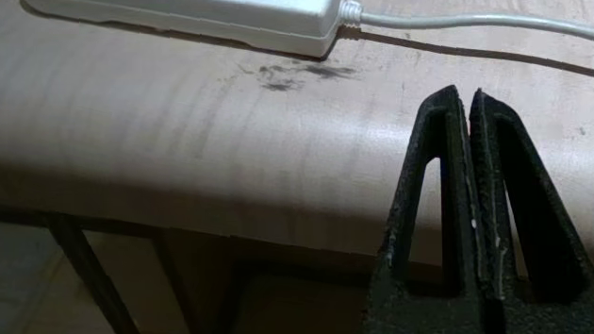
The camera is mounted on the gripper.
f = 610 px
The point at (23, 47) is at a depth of 32.3 cm.
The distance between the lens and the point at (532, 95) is 28.9 cm.
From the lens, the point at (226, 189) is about 28.6 cm away.
